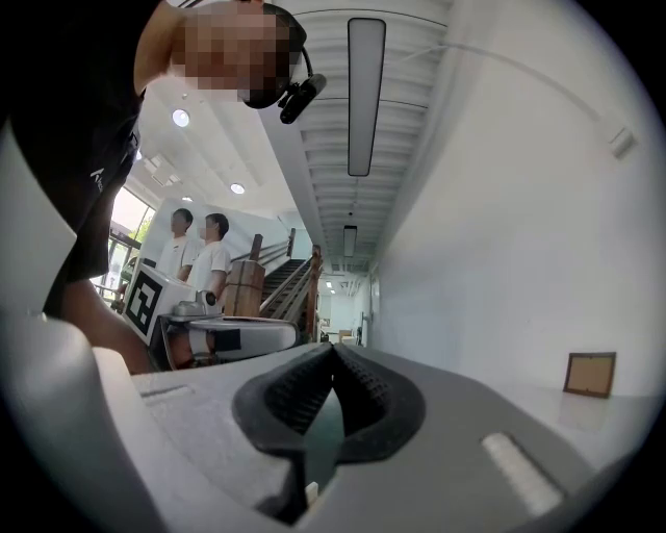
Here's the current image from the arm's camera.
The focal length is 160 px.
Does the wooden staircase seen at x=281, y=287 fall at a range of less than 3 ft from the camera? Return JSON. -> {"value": false}
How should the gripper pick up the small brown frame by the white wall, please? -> Grip it gently by its edge and lift it slowly so that it doesn't tip or get scratched.
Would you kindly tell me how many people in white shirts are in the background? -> Two people
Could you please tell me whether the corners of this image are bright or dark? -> Mostly dark
